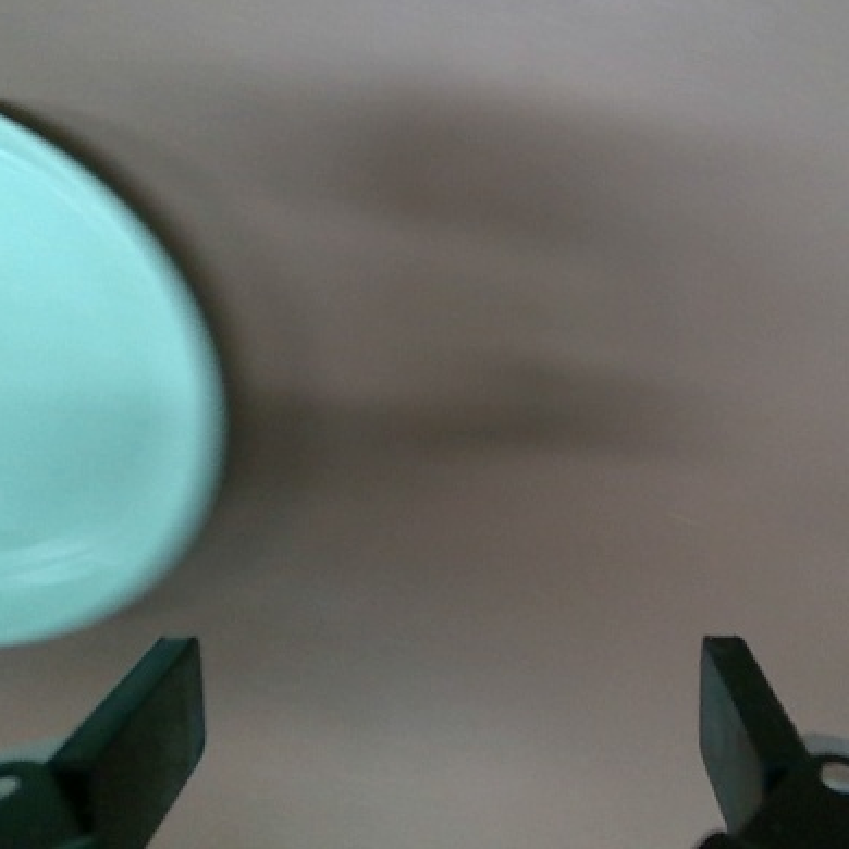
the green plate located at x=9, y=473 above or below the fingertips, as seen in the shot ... above
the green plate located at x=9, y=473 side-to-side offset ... left 16.7 cm
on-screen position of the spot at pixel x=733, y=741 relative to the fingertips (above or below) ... below
